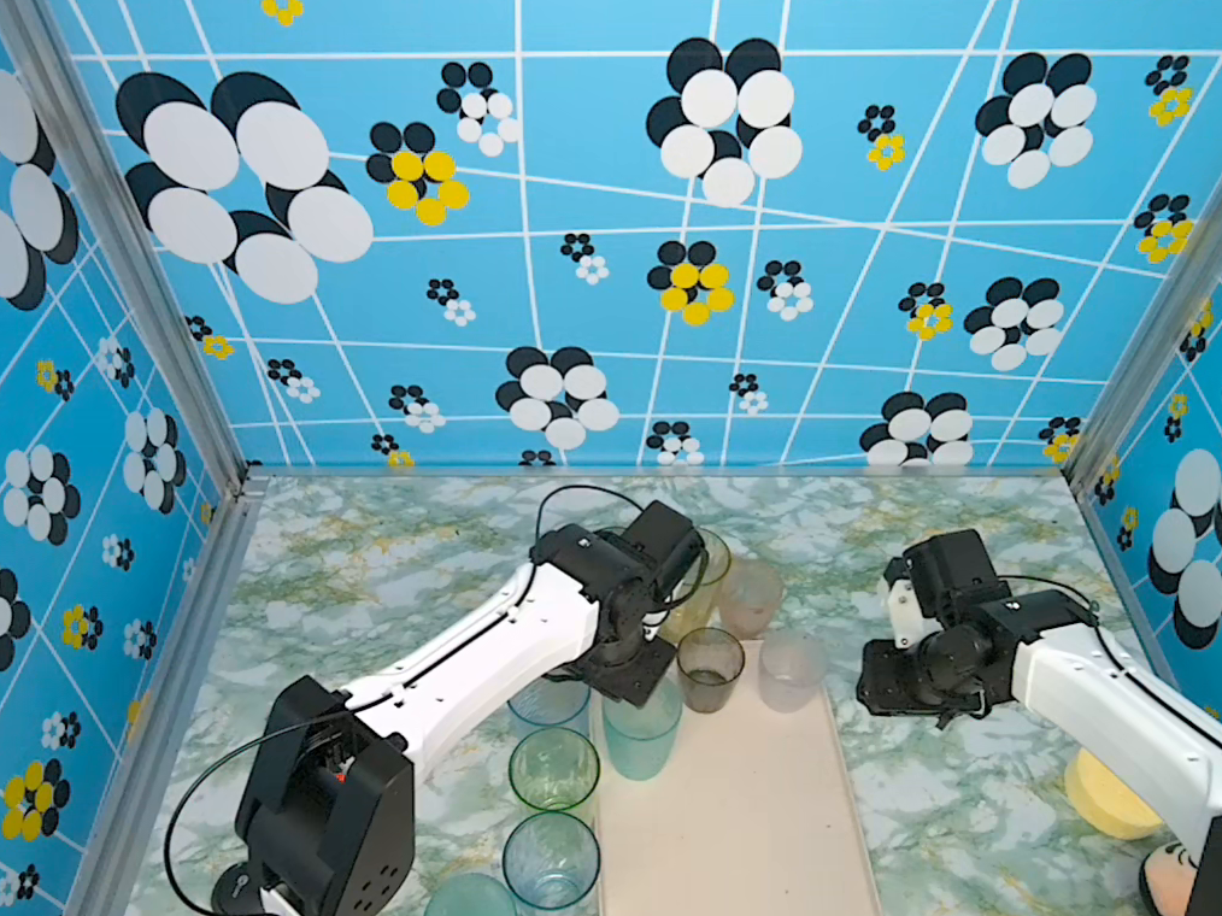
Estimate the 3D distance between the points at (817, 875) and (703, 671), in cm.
25.0
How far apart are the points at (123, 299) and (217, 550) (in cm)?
34.7
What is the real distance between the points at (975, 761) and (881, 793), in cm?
11.4
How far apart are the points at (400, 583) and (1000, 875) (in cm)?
74.6
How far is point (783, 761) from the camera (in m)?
0.95
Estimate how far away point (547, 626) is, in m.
0.58
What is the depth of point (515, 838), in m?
0.76
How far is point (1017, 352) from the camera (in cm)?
111.7
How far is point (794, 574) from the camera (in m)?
1.12
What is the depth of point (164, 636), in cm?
112.0
